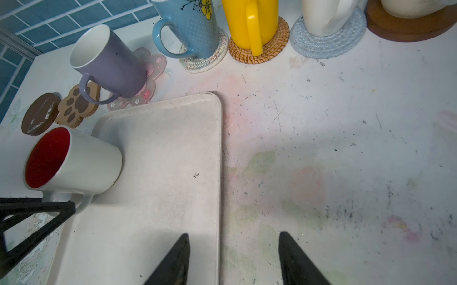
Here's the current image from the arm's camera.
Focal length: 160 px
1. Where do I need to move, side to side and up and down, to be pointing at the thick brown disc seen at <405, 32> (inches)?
9.1 inches to the right, 4.8 inches up
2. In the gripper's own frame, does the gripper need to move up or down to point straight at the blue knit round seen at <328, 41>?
up
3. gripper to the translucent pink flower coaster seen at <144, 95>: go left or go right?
left
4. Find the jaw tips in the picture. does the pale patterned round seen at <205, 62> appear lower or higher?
higher
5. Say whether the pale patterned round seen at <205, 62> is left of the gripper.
yep
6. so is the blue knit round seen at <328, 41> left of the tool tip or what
nope
